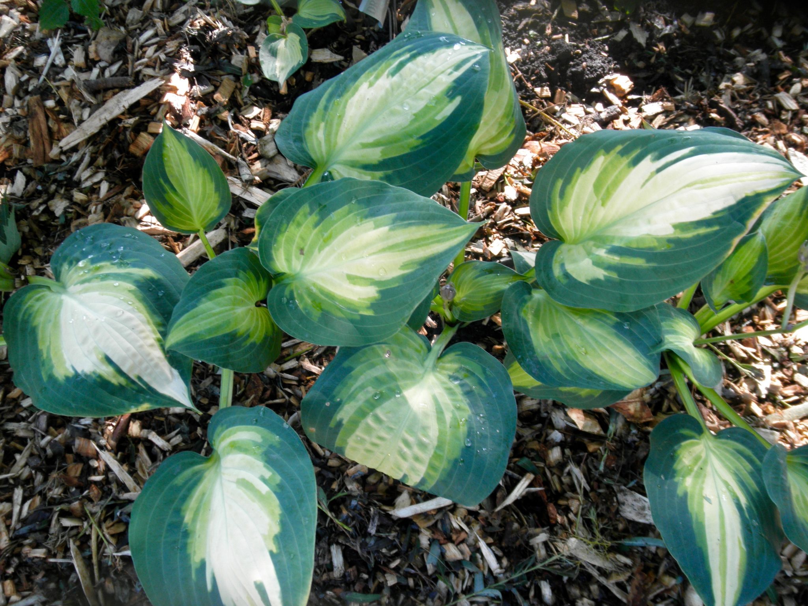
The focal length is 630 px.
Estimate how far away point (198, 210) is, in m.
0.36
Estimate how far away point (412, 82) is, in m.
0.32
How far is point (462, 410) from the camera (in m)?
0.31
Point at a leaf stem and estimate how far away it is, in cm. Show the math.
Position in the image: (463, 214)
Edge pixels: (459, 264), (465, 181)
Span in the image = √((465 − 459)² + (264 − 181)²) = 83 px
Actual span ≈ 5.3 cm
Distance from the camera = focal length × actual span / span in the image = 630 × 5.3 / 83 = 40.2 cm
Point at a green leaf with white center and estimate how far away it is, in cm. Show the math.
Position in the image: (646, 211)
Edge pixels: (537, 255), (784, 160)
Span in the image = √((784 − 537)² + (255 − 160)²) = 265 px
Actual span ≈ 12.7 cm
Distance from the camera = focal length × actual span / span in the image = 630 × 12.7 / 265 = 30.2 cm
